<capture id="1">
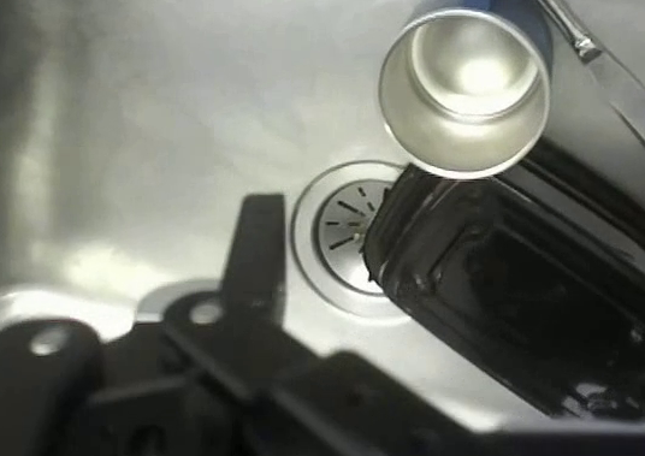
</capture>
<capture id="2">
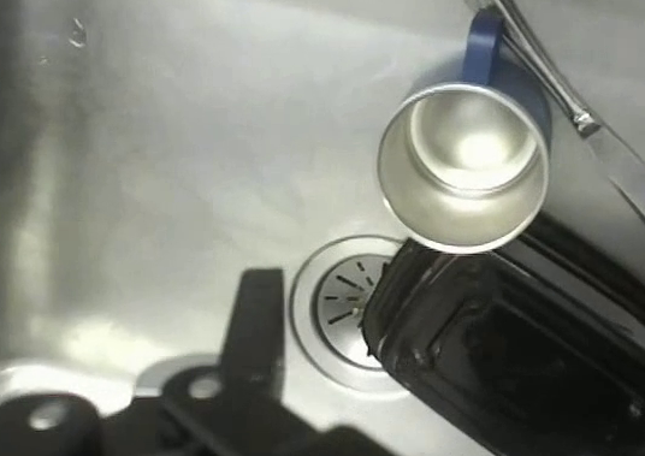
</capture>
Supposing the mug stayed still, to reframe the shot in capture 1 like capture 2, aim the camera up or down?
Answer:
up
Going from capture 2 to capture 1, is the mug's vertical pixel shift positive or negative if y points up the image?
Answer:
positive
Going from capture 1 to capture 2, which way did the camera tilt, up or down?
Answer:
up
